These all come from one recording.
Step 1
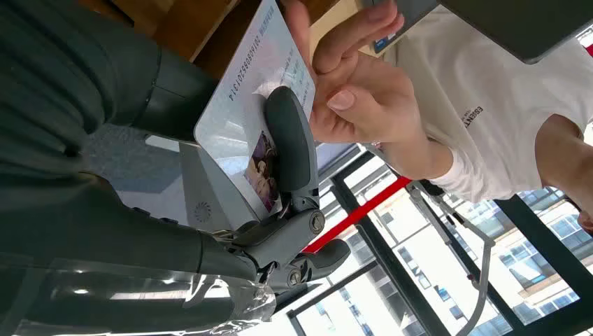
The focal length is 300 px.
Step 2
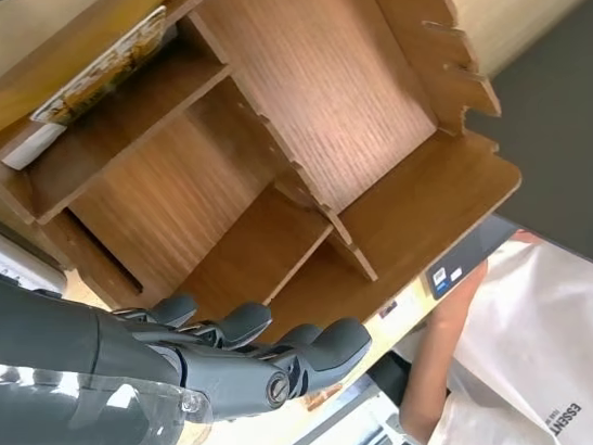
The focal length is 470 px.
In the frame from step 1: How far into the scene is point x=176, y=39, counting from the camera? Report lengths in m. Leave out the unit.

0.229

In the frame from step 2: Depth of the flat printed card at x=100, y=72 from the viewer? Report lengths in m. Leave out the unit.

0.175

